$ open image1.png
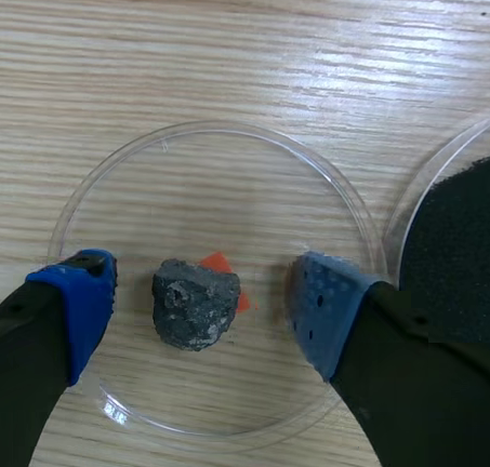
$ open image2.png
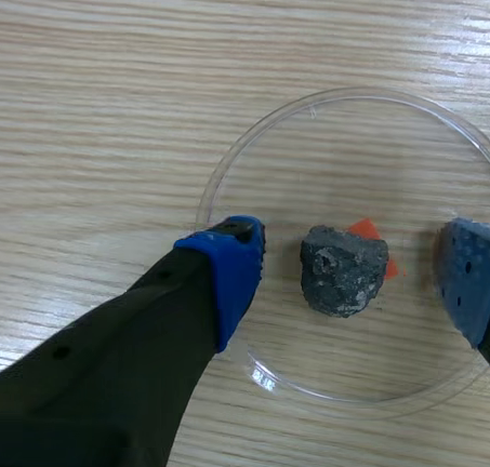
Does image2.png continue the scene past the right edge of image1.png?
no
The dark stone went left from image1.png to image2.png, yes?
no
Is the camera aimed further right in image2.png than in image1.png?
no
